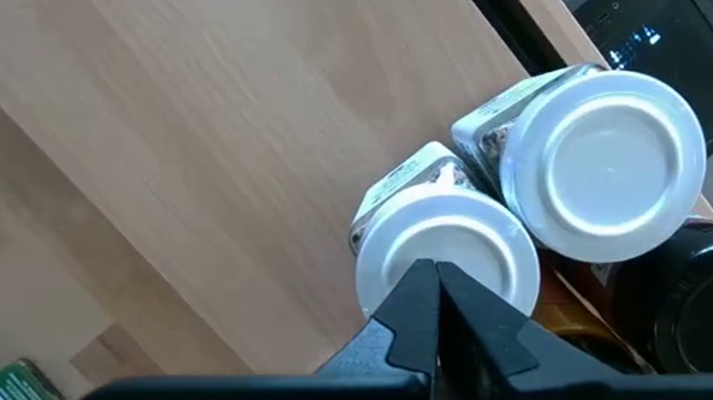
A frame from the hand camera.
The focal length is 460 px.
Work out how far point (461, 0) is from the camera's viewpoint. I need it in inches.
Point (461, 0) appears at a camera distance of 7.6 in.
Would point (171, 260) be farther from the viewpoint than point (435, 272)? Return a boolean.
true
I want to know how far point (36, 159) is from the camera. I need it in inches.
The picture puts point (36, 159) at a depth of 10.9 in.
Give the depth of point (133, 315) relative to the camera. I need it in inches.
Looking through the camera, point (133, 315) is about 11.4 in away.
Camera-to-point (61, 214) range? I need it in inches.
The camera sees point (61, 214) at a depth of 11.1 in.
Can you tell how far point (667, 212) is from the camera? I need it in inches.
The camera sees point (667, 212) at a depth of 3.9 in.
